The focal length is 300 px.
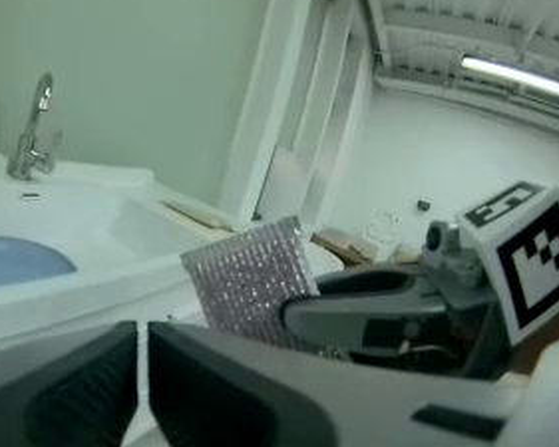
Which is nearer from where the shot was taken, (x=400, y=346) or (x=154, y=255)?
(x=400, y=346)

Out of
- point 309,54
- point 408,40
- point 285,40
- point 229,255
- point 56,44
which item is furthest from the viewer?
point 408,40

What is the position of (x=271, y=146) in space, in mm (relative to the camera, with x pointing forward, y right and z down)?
(1860, -34, -470)

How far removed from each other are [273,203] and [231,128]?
1166mm

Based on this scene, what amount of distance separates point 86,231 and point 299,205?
229.7 centimetres

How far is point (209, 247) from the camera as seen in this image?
0.224m

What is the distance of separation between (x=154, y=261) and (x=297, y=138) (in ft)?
8.256

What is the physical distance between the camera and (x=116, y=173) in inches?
32.43

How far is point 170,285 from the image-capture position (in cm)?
47.1

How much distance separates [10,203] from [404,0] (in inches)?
150.75

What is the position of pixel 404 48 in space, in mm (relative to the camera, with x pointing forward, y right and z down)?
(3721, 1765, -2123)

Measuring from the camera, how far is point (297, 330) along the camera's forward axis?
0.211 m

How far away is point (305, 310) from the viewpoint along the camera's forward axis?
0.207m

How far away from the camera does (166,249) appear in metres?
0.710

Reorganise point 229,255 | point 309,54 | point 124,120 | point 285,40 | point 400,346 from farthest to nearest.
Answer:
point 309,54, point 285,40, point 124,120, point 229,255, point 400,346

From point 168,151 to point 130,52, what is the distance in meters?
0.484

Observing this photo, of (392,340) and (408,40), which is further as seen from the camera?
(408,40)

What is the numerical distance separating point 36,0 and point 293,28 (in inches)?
57.21

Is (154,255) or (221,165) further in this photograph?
(221,165)

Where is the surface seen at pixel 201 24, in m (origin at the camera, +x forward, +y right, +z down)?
(1.145, -0.280, -0.884)

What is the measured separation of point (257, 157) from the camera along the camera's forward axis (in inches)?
68.97

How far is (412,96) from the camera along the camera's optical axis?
172.35 inches

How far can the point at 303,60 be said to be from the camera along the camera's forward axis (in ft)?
7.845
